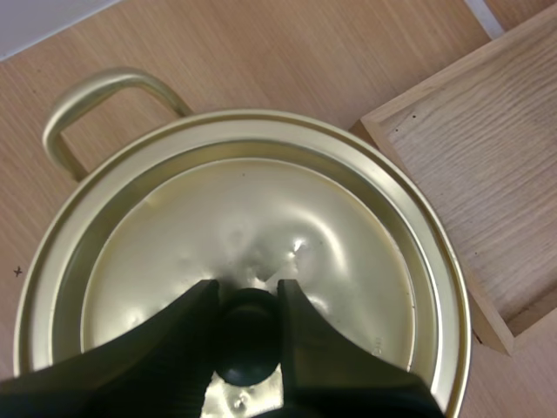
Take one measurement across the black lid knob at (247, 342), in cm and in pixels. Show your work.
Physical size ≈ 3.3 cm
Edges: (232, 385), (266, 292)
Apparent size = √((266 − 232)² + (385 − 292)²) = 99 px
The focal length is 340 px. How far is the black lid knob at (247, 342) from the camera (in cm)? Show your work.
Depth = focal length × physical size / apparent size = 340 × 3.3 / 99 = 11.3 cm
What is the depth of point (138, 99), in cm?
21.1
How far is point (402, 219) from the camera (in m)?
0.139
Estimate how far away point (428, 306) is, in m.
0.140
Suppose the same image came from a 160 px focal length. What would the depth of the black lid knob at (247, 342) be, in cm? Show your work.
Depth = focal length × physical size / apparent size = 160 × 3.3 / 99 = 5.3 cm
